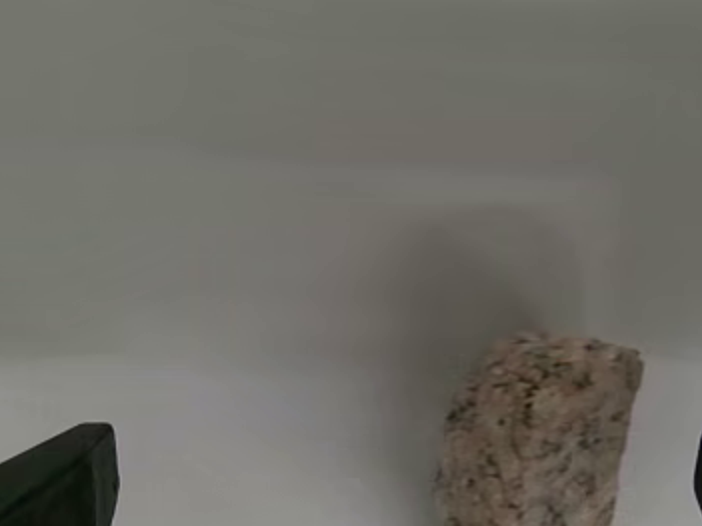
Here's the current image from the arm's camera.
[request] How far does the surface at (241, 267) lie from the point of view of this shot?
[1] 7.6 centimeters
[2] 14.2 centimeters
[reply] 2
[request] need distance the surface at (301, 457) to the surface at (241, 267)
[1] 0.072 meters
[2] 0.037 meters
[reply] 2
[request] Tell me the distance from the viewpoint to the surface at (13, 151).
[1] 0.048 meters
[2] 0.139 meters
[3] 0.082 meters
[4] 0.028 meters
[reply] 2
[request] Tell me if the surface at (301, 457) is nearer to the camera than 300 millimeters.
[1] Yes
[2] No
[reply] 1
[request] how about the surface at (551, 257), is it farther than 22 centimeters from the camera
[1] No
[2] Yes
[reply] 1
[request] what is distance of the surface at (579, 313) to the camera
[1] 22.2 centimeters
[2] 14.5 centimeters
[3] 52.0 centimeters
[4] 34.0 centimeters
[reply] 2
